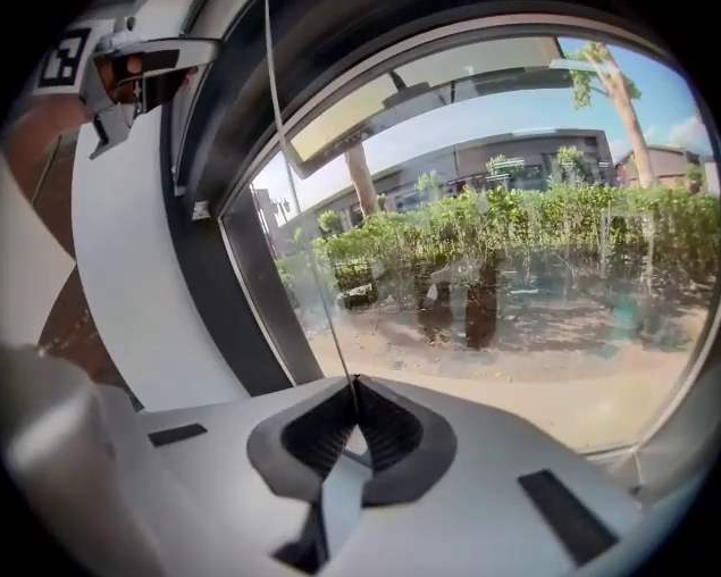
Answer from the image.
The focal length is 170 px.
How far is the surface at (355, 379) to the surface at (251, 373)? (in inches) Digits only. 18.2
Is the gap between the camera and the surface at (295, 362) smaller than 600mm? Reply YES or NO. YES
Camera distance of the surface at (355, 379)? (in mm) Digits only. 100
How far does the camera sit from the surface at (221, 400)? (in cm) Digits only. 34.8
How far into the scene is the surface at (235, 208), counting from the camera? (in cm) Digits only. 31.8
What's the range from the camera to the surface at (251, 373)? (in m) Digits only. 0.402
